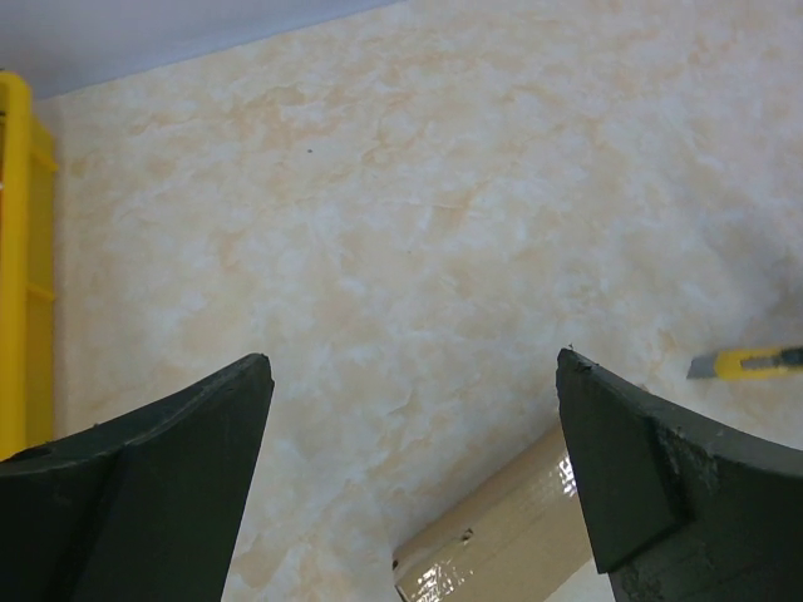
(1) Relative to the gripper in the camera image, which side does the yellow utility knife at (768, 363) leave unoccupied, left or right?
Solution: left
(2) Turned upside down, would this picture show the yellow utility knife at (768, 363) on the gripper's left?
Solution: yes
